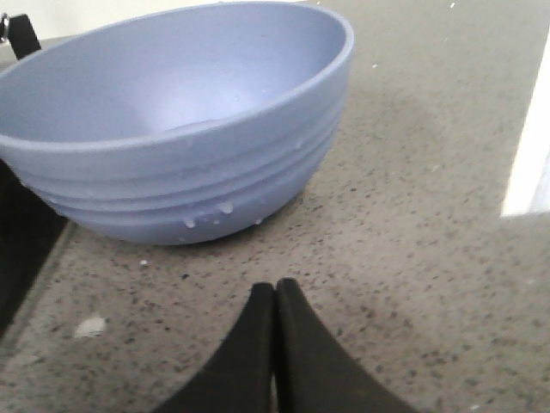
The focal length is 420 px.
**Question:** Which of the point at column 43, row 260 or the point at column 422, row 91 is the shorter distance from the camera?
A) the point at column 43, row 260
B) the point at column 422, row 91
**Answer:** A) the point at column 43, row 260

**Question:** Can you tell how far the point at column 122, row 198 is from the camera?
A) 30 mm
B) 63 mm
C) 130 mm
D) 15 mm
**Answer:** C) 130 mm

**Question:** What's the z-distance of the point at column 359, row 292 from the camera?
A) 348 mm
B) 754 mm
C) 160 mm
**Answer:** C) 160 mm

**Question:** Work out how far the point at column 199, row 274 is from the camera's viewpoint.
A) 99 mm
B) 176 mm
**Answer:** B) 176 mm

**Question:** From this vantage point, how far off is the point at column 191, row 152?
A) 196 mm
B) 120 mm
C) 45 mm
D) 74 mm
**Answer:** B) 120 mm

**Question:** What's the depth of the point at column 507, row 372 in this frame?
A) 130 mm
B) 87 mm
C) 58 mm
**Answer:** A) 130 mm

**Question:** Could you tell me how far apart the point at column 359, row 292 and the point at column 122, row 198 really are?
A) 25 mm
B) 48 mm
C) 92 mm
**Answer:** C) 92 mm

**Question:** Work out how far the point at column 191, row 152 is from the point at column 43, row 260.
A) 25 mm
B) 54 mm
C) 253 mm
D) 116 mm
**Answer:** D) 116 mm

